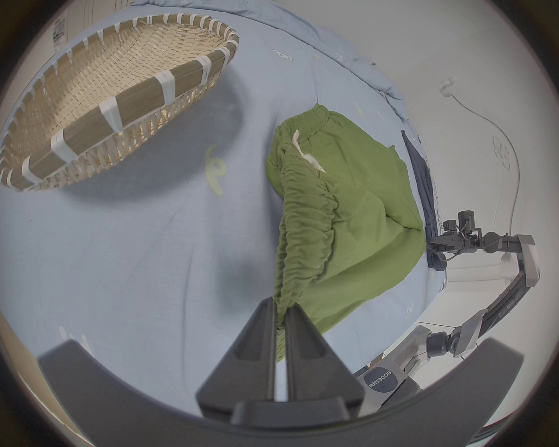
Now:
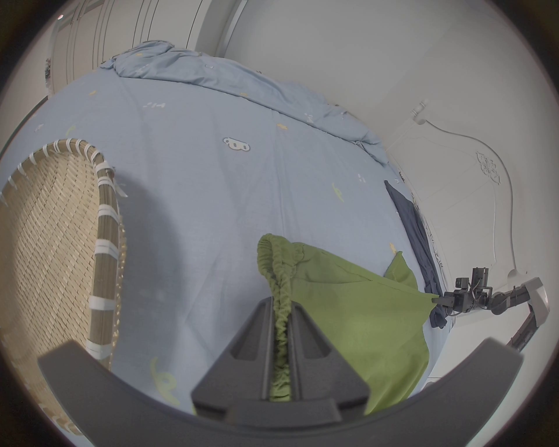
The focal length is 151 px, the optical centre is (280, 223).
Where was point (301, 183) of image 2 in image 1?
[331, 91]
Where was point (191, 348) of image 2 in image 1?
[248, 143]
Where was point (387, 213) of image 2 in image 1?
[400, 150]
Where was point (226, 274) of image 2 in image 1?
[280, 111]
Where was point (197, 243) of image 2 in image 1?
[260, 90]
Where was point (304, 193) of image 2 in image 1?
[334, 98]
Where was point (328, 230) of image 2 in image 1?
hidden
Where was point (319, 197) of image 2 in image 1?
[345, 105]
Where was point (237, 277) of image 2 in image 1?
[288, 115]
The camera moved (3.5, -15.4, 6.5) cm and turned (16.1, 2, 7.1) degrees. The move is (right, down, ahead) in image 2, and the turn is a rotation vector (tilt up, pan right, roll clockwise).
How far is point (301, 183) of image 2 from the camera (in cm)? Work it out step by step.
Same point in image 1: (331, 91)
Lens distortion: too large to triangulate
Depth ≈ 28.3 cm
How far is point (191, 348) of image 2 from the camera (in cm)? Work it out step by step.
Same point in image 1: (248, 143)
Lens distortion: too large to triangulate
Depth ≈ 10.2 cm
